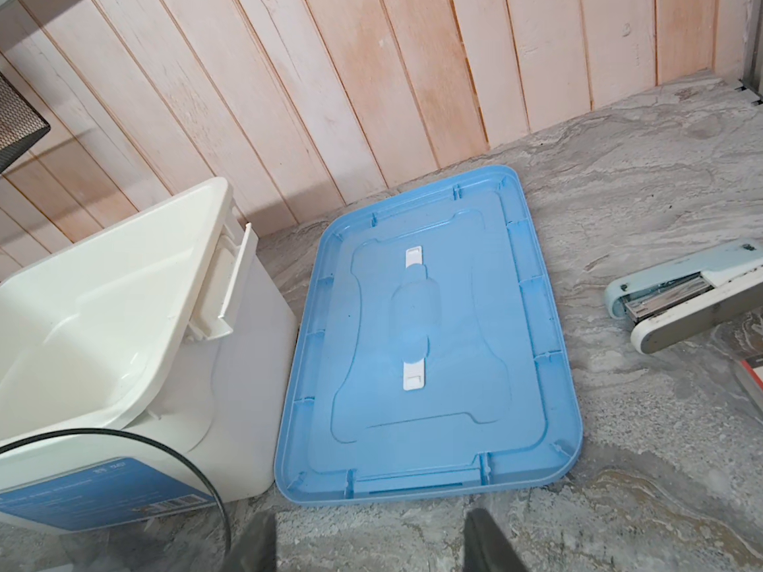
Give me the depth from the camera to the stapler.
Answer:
12.1 in
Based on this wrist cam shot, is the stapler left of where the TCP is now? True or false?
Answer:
false
